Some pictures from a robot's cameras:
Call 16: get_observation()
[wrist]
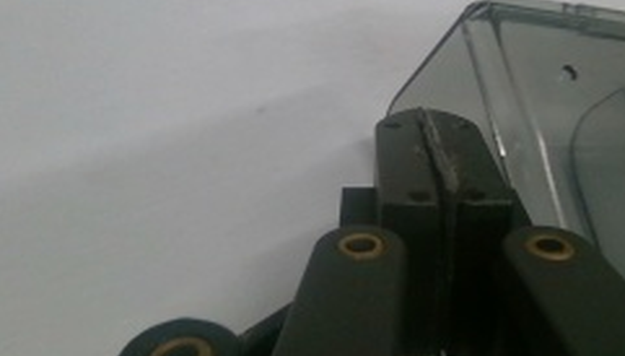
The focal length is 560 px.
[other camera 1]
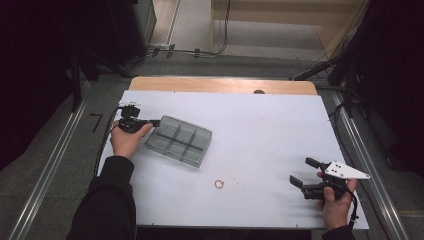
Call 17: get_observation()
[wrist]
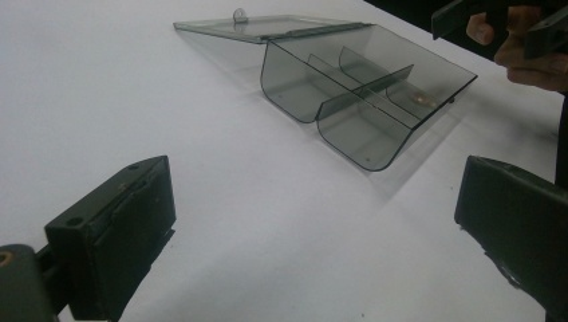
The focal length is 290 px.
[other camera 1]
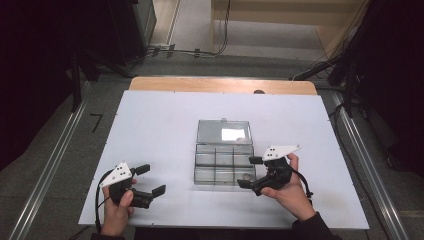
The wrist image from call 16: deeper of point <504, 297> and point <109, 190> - point <109, 190>
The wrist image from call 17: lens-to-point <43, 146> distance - 15 cm
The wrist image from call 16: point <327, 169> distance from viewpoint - 14 cm
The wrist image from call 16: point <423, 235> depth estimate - 8 cm
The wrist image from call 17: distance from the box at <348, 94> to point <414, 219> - 9 cm
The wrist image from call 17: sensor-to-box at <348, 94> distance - 19 cm
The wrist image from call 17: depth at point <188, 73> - 24 cm
